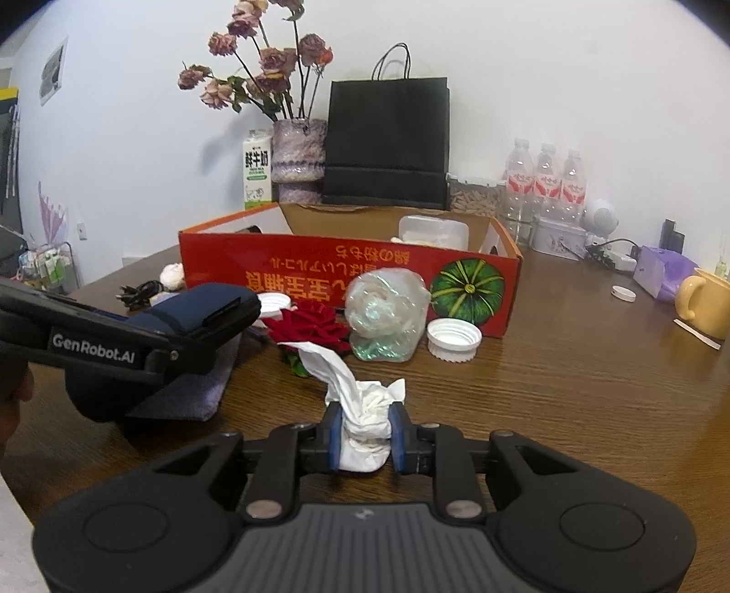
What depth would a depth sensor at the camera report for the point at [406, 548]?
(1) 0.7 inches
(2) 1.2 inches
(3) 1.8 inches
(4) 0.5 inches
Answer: (3)
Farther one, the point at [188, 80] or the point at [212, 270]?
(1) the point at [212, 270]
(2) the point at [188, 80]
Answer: (2)
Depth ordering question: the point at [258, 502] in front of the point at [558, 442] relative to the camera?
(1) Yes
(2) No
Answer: (1)
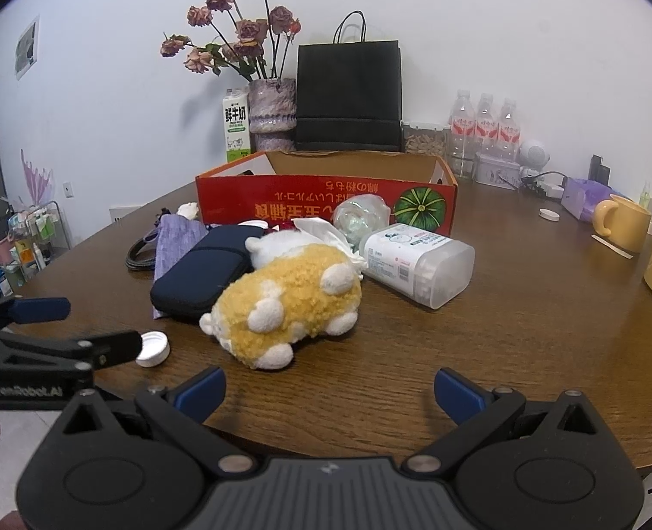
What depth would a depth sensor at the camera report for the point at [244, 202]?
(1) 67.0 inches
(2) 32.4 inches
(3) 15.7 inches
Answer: (3)
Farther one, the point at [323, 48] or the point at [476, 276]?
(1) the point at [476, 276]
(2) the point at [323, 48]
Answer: (2)
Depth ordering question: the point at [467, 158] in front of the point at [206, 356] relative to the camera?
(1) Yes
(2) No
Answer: (2)
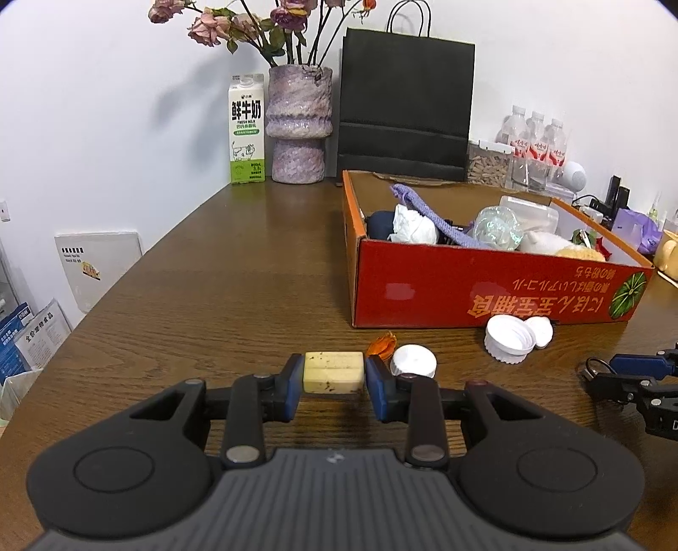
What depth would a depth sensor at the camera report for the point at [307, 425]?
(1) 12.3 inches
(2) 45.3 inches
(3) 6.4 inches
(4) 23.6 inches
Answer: (3)
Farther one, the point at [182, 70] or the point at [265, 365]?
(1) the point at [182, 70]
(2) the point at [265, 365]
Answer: (1)
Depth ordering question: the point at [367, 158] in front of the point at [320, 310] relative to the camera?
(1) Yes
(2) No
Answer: (2)
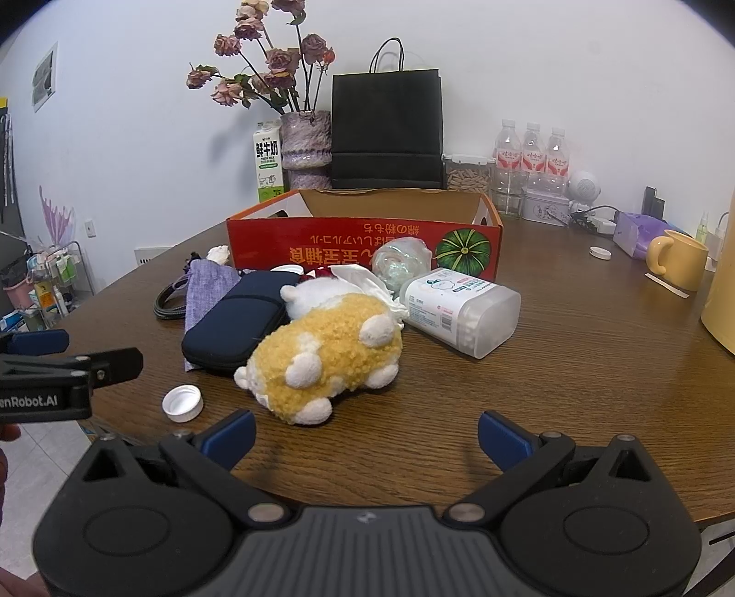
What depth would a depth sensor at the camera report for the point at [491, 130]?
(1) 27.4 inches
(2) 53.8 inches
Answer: (1)
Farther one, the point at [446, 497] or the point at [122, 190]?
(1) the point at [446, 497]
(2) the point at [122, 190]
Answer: (2)
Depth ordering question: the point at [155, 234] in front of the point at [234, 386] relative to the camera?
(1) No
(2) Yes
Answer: (1)
